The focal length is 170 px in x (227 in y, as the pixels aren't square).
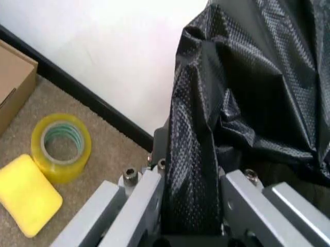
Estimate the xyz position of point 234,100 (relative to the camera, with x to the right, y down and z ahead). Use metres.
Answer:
(0.045, -0.011, 0.105)

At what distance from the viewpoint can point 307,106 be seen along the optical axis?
97mm

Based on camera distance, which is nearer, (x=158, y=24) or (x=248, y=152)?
(x=248, y=152)

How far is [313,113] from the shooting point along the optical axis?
9.8 centimetres

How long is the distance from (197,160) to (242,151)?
0.041 m

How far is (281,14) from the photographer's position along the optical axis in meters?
0.095

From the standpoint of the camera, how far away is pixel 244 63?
0.318 feet

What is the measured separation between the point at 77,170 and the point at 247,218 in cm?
39.0

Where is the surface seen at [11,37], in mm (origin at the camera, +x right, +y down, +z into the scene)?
(-409, -175, 445)

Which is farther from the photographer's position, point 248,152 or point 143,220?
point 248,152

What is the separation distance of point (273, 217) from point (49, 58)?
58.1 centimetres

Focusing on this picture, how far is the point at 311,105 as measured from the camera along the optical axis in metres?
0.097

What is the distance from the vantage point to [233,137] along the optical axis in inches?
4.15

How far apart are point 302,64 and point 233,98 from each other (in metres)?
0.040

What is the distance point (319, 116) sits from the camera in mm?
98

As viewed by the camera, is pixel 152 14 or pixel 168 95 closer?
pixel 152 14

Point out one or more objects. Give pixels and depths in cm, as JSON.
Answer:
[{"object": "yellow sponge", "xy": [29, 193], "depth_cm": 31.6}, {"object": "yellow tape roll", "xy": [61, 146], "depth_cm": 40.5}, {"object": "bag", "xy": [192, 205], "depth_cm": 8.4}]

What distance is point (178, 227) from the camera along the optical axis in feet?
0.277
